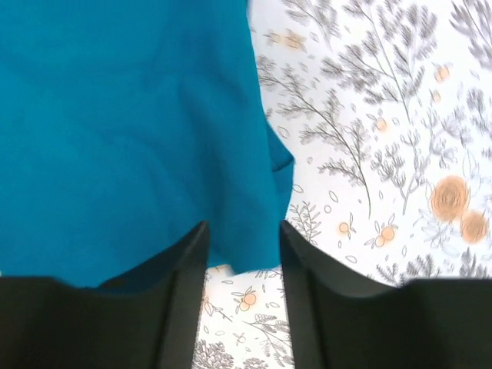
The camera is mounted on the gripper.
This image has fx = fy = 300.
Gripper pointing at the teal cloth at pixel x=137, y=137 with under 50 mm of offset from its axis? No.
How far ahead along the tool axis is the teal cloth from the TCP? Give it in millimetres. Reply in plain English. That'd be 72 mm.
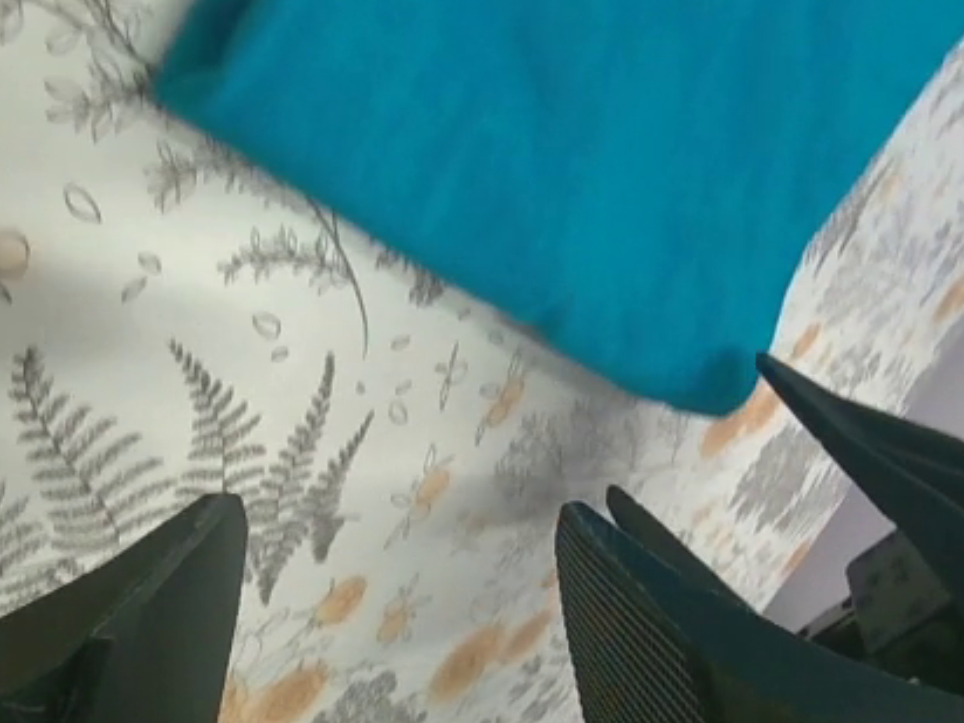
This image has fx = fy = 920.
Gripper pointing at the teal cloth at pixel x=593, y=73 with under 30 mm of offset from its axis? No.
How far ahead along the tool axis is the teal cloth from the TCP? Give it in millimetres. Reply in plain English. That'd be 98 mm.
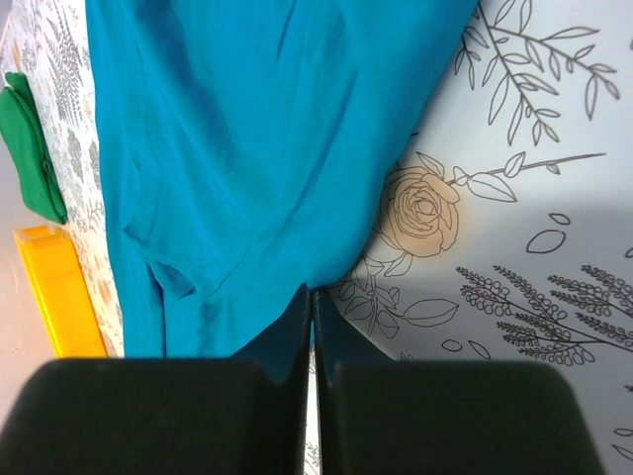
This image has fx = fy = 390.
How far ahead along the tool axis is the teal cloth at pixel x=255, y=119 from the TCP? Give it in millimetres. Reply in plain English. That'd be 56 mm.
